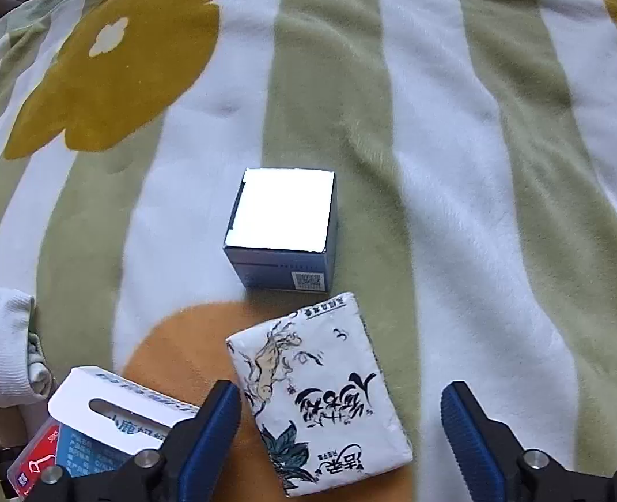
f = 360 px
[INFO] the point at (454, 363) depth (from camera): 13 centimeters
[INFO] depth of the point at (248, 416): 13 centimeters
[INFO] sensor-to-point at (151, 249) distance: 16 centimeters
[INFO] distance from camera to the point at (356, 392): 11 centimeters
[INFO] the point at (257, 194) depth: 13 centimeters
